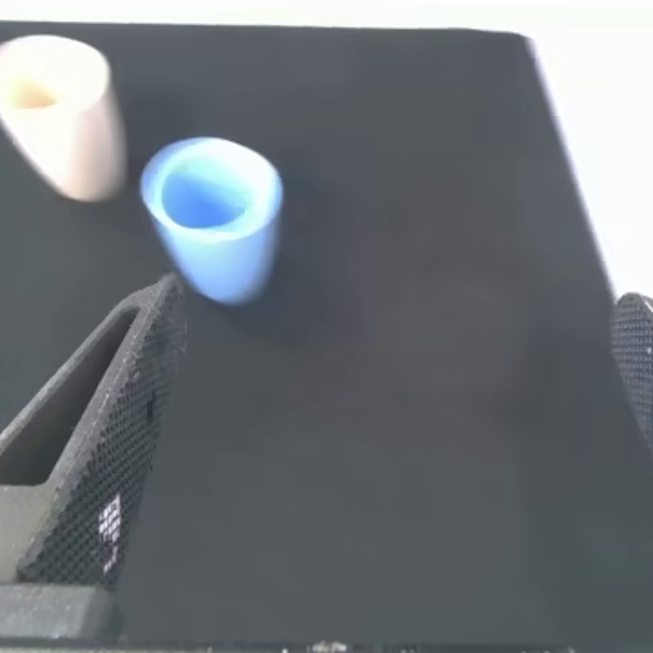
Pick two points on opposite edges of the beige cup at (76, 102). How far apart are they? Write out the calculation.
Real span ~ 8.1 cm
Edges: (19, 146), (109, 79)
Span in the image = sqrt((109 - 19)**2 + (146 - 79)**2) = 112 px
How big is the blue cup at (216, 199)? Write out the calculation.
Real span ~ 11.3 cm
Edges: (187, 141), (261, 288)
Span in the image = sqrt((261 - 187)**2 + (288 - 141)**2) = 165 px
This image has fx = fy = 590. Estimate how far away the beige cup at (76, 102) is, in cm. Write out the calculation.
Distance from the camera = focal length * real span / span in the image = 590 * 8.1 / 112 = 42.7 cm
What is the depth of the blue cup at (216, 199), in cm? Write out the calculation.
Distance from the camera = focal length * real span / span in the image = 590 * 11.3 / 165 = 40.4 cm
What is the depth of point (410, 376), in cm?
43.9
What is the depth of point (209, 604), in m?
0.358
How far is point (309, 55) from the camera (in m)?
0.593
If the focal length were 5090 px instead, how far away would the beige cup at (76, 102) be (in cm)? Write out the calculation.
Distance from the camera = focal length * real span / span in the image = 5090 * 8.1 / 112 = 368.1 cm
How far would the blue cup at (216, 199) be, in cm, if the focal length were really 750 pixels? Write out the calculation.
Distance from the camera = focal length * real span / span in the image = 750 * 11.3 / 165 = 51.4 cm
